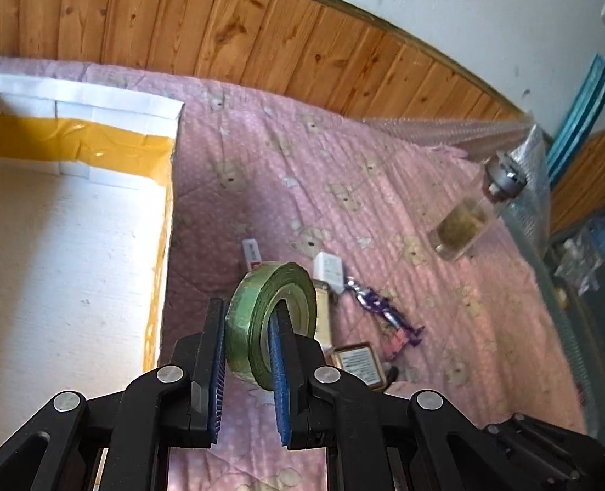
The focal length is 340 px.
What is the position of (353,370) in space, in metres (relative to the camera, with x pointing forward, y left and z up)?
(0.269, -0.045, -0.104)

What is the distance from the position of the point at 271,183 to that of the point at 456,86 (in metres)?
0.538

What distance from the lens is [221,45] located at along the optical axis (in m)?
0.510

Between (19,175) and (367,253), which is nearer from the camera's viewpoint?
(19,175)

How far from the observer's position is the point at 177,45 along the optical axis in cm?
49.0

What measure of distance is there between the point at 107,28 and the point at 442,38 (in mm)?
657

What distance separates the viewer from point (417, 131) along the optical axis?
744 millimetres

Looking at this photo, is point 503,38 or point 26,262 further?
point 503,38

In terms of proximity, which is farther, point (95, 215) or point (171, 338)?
point (95, 215)

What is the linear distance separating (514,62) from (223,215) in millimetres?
798

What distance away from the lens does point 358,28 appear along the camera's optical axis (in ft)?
1.741

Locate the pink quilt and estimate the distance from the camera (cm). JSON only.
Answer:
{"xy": [358, 198], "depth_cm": 51.3}

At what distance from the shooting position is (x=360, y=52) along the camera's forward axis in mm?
574

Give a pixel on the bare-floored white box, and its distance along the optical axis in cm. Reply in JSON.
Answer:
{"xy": [28, 253], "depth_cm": 23.7}

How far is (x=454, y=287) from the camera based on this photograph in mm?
484

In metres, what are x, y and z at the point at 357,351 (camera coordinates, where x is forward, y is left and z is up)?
(0.283, -0.050, -0.092)

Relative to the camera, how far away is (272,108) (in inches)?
22.59

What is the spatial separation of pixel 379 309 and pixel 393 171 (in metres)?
0.340

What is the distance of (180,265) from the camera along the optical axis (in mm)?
312
